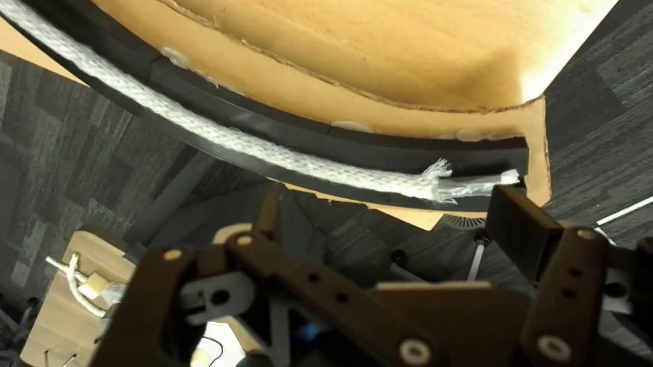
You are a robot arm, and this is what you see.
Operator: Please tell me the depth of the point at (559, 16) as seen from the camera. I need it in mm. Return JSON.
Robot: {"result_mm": 303}
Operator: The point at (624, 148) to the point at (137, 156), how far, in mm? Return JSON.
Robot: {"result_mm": 1927}
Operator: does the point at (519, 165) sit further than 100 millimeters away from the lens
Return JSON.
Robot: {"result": true}
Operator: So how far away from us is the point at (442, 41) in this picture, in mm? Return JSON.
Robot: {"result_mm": 334}
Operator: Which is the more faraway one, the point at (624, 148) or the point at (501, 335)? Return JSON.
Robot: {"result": "point at (624, 148)"}
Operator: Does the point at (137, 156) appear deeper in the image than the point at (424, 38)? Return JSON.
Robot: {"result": true}
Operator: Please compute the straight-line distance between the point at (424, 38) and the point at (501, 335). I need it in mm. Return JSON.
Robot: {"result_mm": 310}
